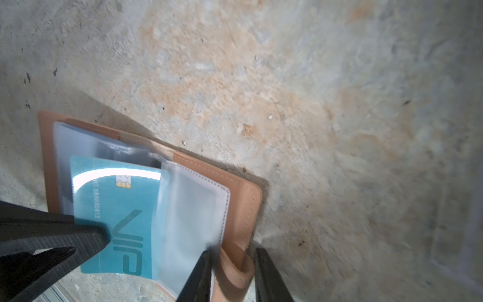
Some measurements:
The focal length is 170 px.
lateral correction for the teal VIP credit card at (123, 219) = Left.
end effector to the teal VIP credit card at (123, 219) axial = 2 centimeters.
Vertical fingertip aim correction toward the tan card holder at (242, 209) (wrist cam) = Up.
